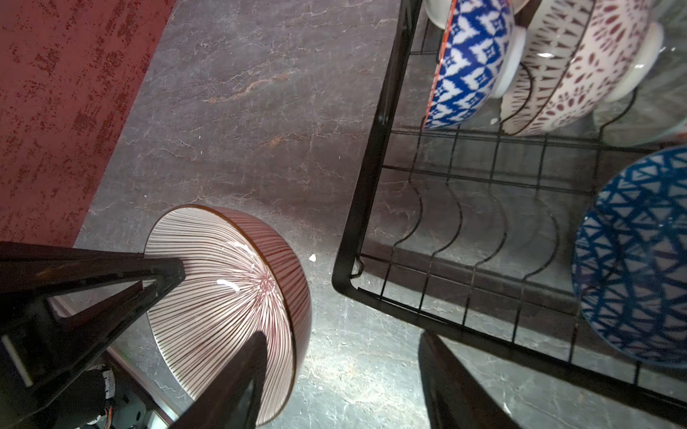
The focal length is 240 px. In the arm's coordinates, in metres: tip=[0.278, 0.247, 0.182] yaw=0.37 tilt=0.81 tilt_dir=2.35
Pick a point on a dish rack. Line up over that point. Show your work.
Dish rack: pixel (461, 282)
Where the gripper would land: (401, 303)
Error right in the image ≈ 0.057 m
Error up in the image ≈ 0.020 m
Image right, in the arm's axes = (cos(yaw), sin(yaw)) = (cos(0.37), sin(0.37)) = (0.932, 0.362)
Image up, in the arm's axes = (-sin(yaw), cos(yaw)) = (-0.362, 0.932)
Move = error right × image right + error up × image up = 0.057 × (0.932, 0.362) + 0.020 × (-0.362, 0.932) = (0.046, 0.039) m
Target = tip + move = (0.278, 0.247) + (0.046, 0.039) = (0.324, 0.286) m
Distance to move = √(0.046² + 0.039²) = 0.060 m
Lined up before the move (within 0.02 m)? 0.060 ≥ 0.02, so no
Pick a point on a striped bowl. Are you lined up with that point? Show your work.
Striped bowl: pixel (242, 292)
Where the gripper would land: (401, 303)
Error right in the image ≈ -0.094 m
Error up in the image ≈ 0.015 m
Image right, in the arm's axes = (cos(yaw), sin(yaw)) = (cos(0.37), sin(0.37)) = (0.932, 0.362)
Image up, in the arm's axes = (-sin(yaw), cos(yaw)) = (-0.362, 0.932)
Move = error right × image right + error up × image up = -0.094 × (0.932, 0.362) + 0.015 × (-0.362, 0.932) = (-0.093, -0.020) m
Target = tip + move = (0.278, 0.247) + (-0.093, -0.020) = (0.185, 0.227) m
Distance to move = √((-0.093)² + (-0.020)²) = 0.095 m
Lined up (within 0.02 m)? 0.095 ≥ 0.02, so no
